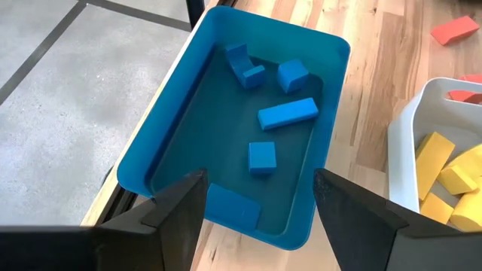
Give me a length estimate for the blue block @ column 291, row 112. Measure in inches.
3.0 inches

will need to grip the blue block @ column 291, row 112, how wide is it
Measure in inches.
1.0 inches

